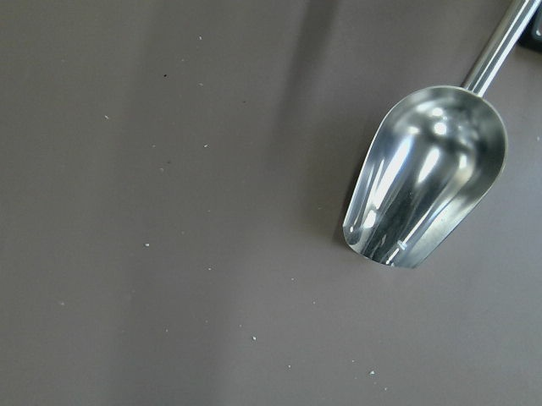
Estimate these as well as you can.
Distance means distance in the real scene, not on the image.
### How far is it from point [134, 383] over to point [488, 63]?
Approx. 14.5 inches

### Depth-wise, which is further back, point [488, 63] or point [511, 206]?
Point [511, 206]

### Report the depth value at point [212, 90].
Approx. 12.9 inches

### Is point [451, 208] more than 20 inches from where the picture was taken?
No

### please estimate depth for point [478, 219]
Approx. 12.9 inches

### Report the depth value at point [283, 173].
Approx. 12.8 inches

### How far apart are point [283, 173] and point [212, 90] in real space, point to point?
Approx. 3.6 inches

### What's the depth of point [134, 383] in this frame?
Approx. 12.7 inches

